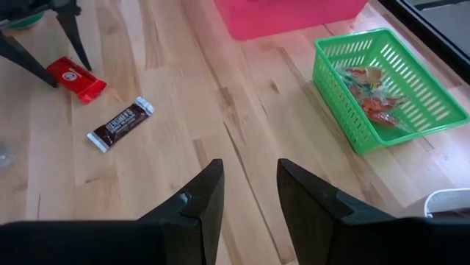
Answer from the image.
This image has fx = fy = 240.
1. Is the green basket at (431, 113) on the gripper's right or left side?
Right.
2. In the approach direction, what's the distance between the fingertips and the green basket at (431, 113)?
Roughly 17.1 centimetres.
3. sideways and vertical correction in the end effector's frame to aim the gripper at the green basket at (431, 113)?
Right by 22.0 centimetres, down by 2.3 centimetres.
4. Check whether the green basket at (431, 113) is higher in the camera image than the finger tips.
Yes.
